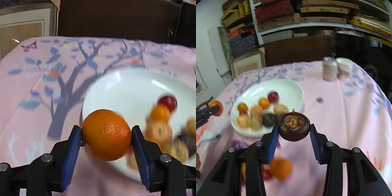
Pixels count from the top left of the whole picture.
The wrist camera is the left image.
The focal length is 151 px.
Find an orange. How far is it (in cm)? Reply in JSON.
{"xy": [106, 137], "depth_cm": 10.2}
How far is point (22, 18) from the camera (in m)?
0.90
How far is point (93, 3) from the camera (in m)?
0.92
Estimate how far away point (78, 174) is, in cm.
18.4
